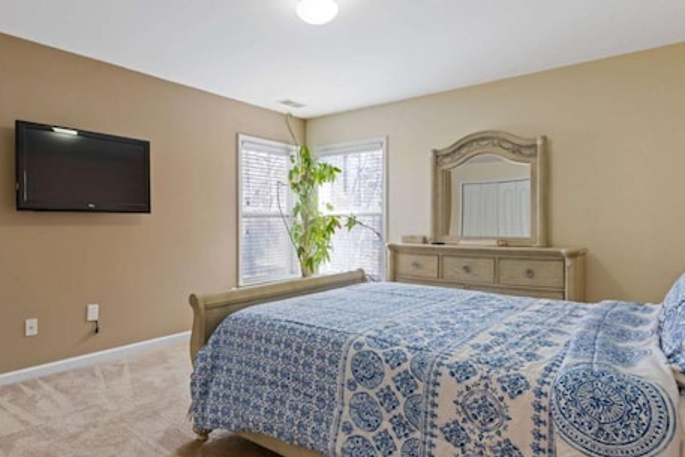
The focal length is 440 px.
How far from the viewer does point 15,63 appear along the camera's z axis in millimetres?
2923

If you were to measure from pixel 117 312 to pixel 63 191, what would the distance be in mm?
1101

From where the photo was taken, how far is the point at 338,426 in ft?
5.58

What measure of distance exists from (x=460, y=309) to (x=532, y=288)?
1.48m

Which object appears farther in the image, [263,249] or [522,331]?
[263,249]

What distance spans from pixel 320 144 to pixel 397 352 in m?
3.94

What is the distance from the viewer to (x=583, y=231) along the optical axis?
3.75 m

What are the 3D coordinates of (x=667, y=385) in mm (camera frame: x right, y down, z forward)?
(883, 431, 1305)

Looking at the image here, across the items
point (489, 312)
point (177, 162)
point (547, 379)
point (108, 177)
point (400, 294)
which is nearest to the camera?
point (547, 379)

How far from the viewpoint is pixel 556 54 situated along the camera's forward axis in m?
3.55

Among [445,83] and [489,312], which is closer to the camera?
[489,312]

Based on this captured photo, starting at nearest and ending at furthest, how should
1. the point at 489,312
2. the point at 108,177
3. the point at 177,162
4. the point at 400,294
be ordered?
the point at 489,312 → the point at 400,294 → the point at 108,177 → the point at 177,162

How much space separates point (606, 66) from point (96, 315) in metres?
4.49

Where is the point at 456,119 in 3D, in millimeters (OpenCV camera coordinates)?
(1071, -1052, 4340)

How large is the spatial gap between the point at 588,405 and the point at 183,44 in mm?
3165

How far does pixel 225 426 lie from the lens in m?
2.04

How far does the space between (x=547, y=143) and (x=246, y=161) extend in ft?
9.51

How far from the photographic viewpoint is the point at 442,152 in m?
4.31

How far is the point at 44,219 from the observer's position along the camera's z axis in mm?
3102

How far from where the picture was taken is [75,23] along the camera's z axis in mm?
2736

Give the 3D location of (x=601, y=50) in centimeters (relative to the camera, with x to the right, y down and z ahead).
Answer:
(191, -133, 348)

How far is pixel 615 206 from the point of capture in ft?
11.9

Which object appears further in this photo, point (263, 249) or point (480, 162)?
point (263, 249)
